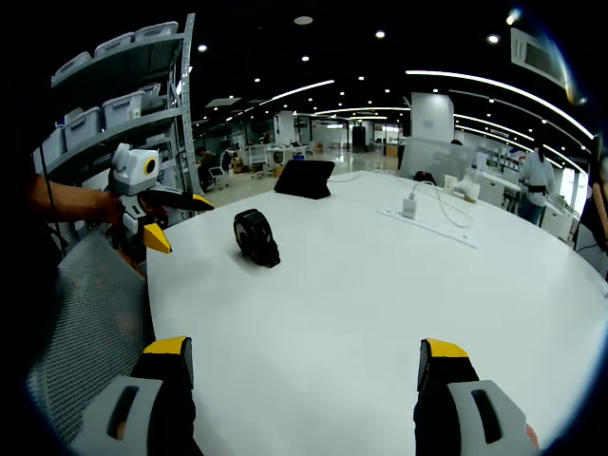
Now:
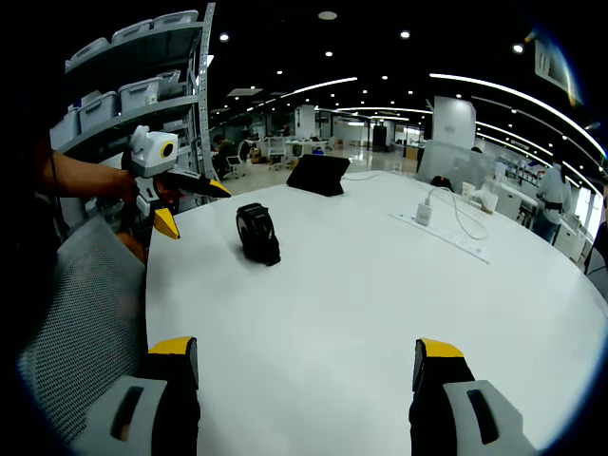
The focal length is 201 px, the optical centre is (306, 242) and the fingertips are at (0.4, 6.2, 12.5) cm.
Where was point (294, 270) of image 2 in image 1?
[293, 271]
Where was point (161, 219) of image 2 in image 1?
[151, 235]
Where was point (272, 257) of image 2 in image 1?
[272, 260]
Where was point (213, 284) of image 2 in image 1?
[216, 290]
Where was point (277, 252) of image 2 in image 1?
[277, 254]
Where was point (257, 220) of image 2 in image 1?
[256, 225]
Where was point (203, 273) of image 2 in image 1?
[205, 280]
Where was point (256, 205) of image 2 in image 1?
[253, 211]
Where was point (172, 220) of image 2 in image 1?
[162, 235]
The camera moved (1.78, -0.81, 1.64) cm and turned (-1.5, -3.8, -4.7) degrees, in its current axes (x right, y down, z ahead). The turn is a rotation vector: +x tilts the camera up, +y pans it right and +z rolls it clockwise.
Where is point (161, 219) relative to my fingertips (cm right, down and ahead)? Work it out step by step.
In image 1: (151, 235)
Lens distortion: too large to triangulate
Depth by eye ≈ 22.6 cm
Right of the camera ≈ -20.2 cm
Down from the camera ≈ -3.1 cm
Offset = (right, down, depth) − fingertips = (-20.2, -3.1, 22.6) − (0.4, 6.2, 12.5) = (-20.6, -9.3, 10.1) cm
If I closed now, would that point be between the fingertips? no
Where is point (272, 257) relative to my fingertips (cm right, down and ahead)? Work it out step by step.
In image 1: (272, 260)
Lens distortion: small
Corrected for the turn = (272, 260) rotated by (1.5, 3.8, 4.7) degrees = (284, 252)
Shift in x = 284 − 272 = 12 px
Pixels from centre = 284 − 306 = -22 px
Depth = (focal length × move right − pixels from centre × move ahead) / shift = (201 × 1.78 − (-22) × 1.64) / 12 = (357.78 − (-36.08)) / 12 = 393.86 / 12 = 32.8 cm
Right of the camera ≈ -5.7 cm
Down from the camera ≈ 2.6 cm
Offset = (right, down, depth) − fingertips = (-5.7, 2.6, 32.8) − (0.4, 6.2, 12.5) = (-6.1, -3.6, 20.3) cm
If I closed now, would that point be between the fingertips? no
